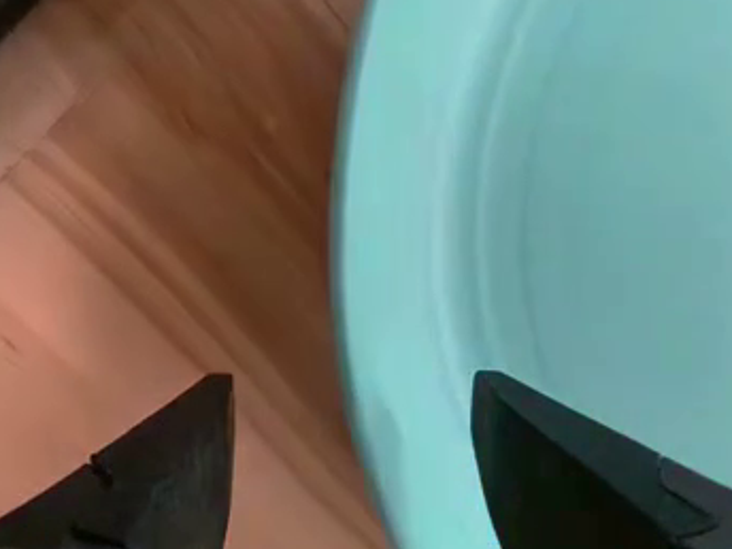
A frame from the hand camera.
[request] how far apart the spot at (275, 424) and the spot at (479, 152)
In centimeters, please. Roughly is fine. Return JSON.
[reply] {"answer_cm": 7}
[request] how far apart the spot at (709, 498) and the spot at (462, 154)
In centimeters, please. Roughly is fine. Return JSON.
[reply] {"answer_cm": 7}
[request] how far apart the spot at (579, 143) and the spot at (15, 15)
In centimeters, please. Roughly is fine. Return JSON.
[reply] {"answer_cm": 10}
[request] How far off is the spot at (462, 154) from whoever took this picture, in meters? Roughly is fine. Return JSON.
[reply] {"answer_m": 0.12}
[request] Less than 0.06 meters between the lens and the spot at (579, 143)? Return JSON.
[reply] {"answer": false}
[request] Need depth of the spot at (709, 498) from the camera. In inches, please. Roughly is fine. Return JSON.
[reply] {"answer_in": 3}
